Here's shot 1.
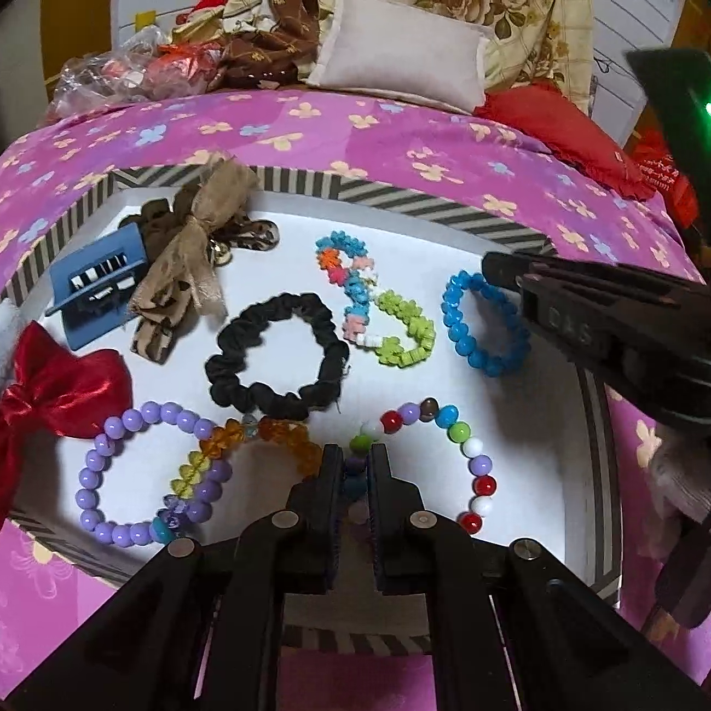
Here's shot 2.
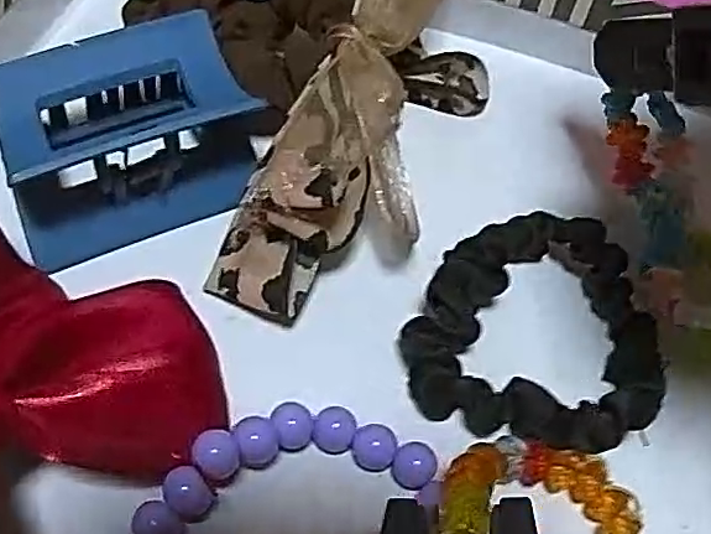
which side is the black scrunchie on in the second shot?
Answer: Right.
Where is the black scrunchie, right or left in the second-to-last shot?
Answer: Left.
